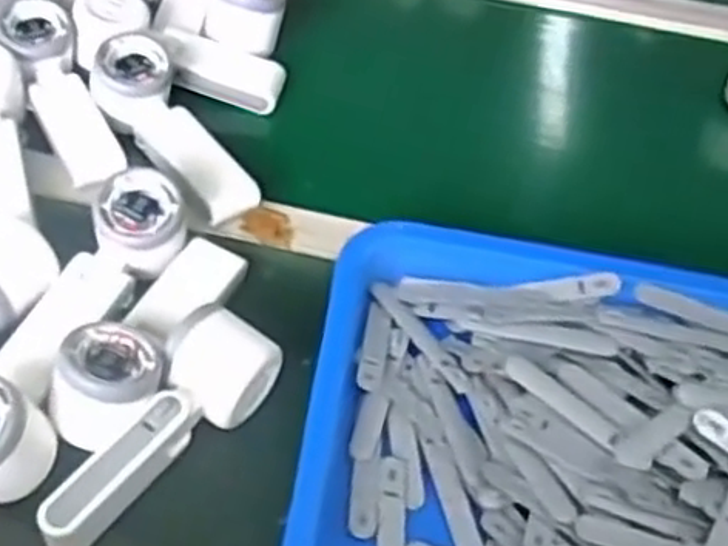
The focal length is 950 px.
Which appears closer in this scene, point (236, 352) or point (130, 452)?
point (130, 452)

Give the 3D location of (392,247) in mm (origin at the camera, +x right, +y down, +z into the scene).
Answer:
(16, -16, 637)

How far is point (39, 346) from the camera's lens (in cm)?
54.2

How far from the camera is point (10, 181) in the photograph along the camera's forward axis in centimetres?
62.1

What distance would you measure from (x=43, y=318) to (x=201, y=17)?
33.4 cm

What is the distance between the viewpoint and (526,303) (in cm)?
62.7

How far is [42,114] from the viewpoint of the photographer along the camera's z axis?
68.9 centimetres

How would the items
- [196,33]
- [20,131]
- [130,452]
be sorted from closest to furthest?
1. [130,452]
2. [20,131]
3. [196,33]

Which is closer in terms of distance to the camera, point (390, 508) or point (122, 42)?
point (390, 508)

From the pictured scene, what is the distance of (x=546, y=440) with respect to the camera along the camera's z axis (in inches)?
22.11

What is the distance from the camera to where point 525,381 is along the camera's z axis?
587 mm

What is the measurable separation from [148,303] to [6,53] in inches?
9.68

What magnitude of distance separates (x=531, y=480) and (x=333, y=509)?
112mm

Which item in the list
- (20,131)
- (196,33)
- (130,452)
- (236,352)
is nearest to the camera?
(130,452)

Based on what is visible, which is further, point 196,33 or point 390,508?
point 196,33

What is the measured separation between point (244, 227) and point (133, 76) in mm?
144

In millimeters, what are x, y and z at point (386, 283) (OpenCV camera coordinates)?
(12, 7, 636)

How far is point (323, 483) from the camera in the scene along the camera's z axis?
51.4cm

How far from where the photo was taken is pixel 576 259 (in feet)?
2.16

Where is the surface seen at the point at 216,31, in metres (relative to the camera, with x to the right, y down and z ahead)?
(-0.121, -0.194, 0.763)

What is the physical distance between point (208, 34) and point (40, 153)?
190 mm

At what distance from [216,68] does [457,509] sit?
1.255ft

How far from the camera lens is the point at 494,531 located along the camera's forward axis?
0.54 metres
